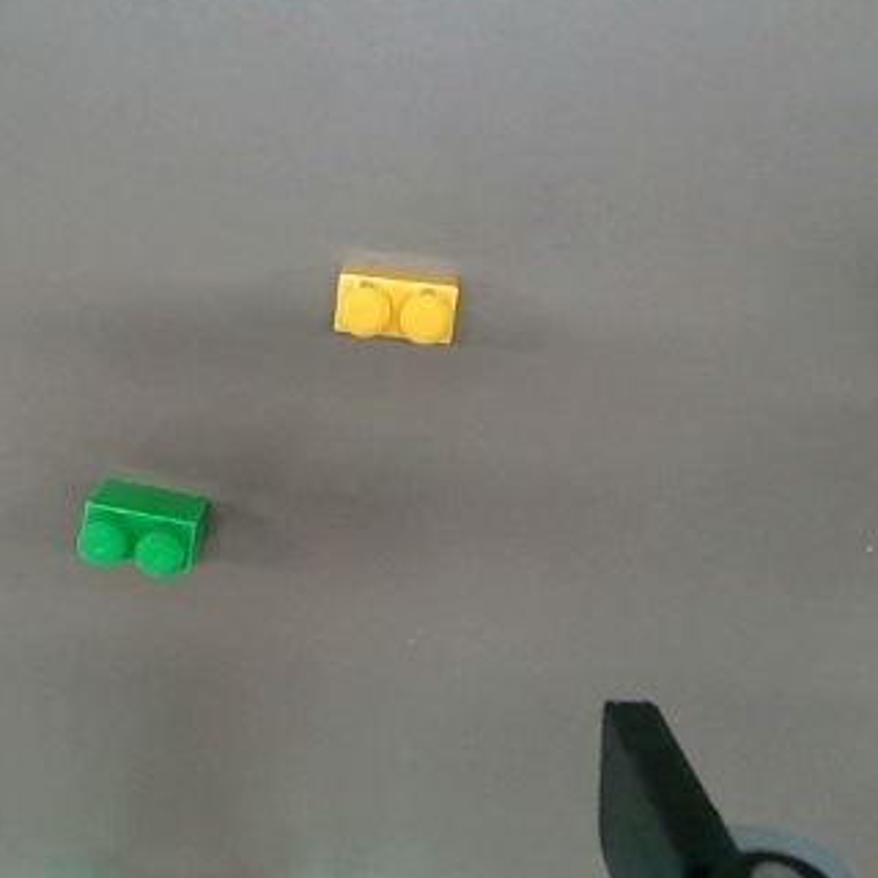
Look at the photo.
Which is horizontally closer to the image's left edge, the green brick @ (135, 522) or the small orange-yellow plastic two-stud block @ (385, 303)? The green brick.
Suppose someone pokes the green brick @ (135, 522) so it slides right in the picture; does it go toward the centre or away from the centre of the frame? Toward the centre.
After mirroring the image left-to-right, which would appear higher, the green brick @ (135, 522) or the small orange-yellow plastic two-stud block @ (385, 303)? The small orange-yellow plastic two-stud block.
